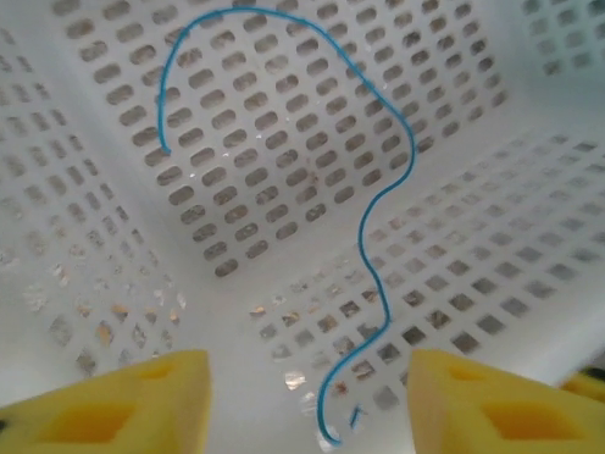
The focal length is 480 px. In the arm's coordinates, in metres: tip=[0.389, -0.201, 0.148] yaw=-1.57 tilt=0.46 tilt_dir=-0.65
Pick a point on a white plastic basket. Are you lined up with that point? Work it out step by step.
White plastic basket: pixel (73, 250)
Going straight down, the gripper lands at: (227, 251)
Error right in the picture ≈ -0.053 m
Error up in the picture ≈ 0.015 m
Picture right, in the arm's axes = (cos(yaw), sin(yaw)) = (cos(-1.57), sin(-1.57)) = (0.001, -1.000)
Picture up, in the arm's axes = (-sin(yaw), cos(yaw)) = (1.000, 0.001)
Move = error right × picture right + error up × picture up = -0.053 × (0.001, -1.000) + 0.015 × (1.000, 0.001) = (0.015, 0.053) m
New position = tip + move = (0.389, -0.201) + (0.015, 0.053) = (0.404, -0.148) m
Distance to move = √(0.015² + 0.053²) = 0.055 m
Lined up (within 0.02 m)? 0.055 ≥ 0.02, so no
